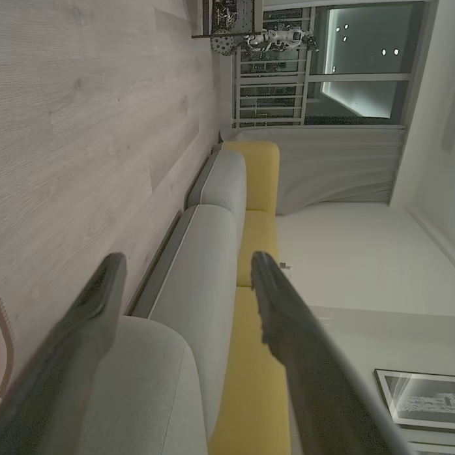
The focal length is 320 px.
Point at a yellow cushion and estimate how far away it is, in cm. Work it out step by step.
Position in the image: (261, 152)
Edge pixels: (250, 141), (250, 209)
Apparent size = 209 − 141 = 68 px
Physical size ≈ 67.9 cm
Depth = focal length × physical size / apparent size = 320 × 67.9 / 68 = 319.5 cm
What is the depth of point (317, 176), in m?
3.80
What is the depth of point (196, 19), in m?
2.26
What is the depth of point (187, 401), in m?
0.64
